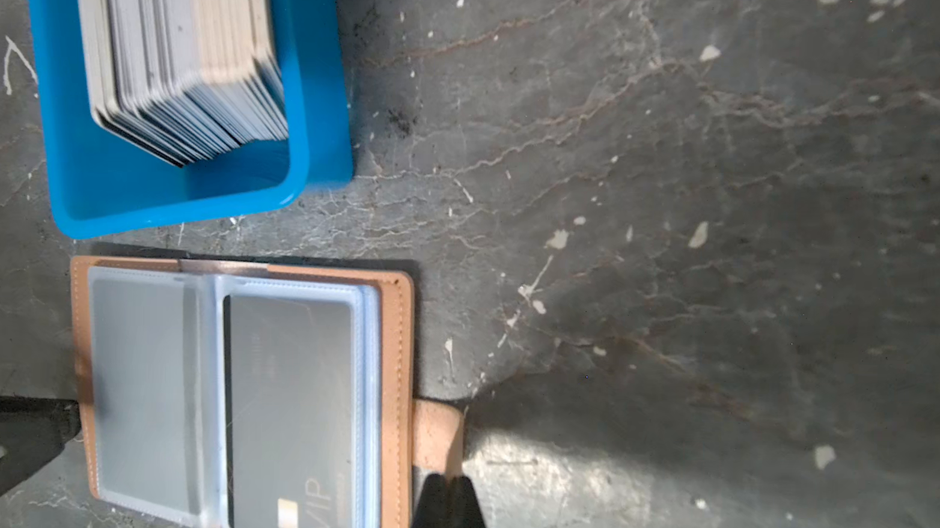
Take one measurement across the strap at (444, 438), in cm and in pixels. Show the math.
Physical size ≈ 1.7 cm
Edges: (414, 437), (463, 439)
Size in the image = √((463 − 414)² + (439 − 437)²) = 49 px
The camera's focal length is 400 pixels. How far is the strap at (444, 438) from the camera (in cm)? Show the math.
Depth = focal length × physical size ÷ size in the image = 400 × 1.7 ÷ 49 = 13.9 cm
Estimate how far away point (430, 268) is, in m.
0.14
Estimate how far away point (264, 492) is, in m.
0.15
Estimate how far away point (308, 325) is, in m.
0.14
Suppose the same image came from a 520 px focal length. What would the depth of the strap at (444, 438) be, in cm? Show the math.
Depth = focal length × physical size ÷ size in the image = 520 × 1.7 ÷ 49 = 18.0 cm
